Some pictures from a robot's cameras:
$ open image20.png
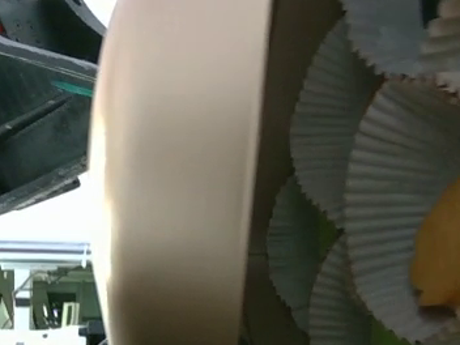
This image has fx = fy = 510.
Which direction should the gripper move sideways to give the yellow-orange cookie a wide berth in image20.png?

Left.

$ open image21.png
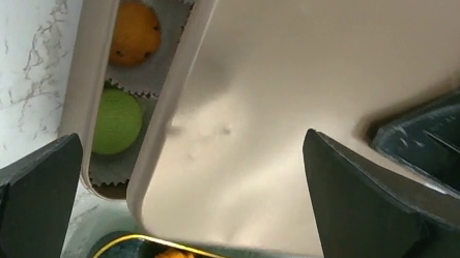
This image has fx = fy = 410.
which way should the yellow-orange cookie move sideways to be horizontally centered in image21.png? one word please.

Right.

